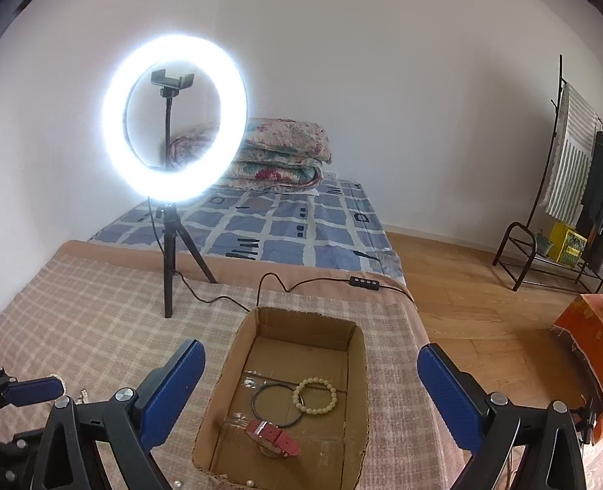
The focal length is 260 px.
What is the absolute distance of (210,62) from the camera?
0.262 m

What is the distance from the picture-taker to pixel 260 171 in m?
1.119

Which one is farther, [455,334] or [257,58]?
[257,58]

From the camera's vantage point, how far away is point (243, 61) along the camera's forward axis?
1270mm

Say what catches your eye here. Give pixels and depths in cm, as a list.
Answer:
- blanket (97, 331): 34.6 cm
- box (359, 377): 30.2 cm

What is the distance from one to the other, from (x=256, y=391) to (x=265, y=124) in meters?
1.038

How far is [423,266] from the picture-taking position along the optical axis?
137.5 cm

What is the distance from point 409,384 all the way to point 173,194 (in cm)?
47.9

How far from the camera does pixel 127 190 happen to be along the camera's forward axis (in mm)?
861

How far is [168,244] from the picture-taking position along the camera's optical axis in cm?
42.0

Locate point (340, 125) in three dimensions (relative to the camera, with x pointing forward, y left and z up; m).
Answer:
(1.438, -0.231, 0.726)

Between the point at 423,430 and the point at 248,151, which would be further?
the point at 248,151

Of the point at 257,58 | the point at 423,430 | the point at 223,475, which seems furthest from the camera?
the point at 257,58

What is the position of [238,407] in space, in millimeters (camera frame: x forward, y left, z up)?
(285, 85, -212)

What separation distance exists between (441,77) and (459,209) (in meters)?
0.930

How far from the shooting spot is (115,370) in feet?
0.957

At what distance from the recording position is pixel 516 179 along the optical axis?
55.15 inches

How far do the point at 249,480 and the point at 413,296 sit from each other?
1.088 m
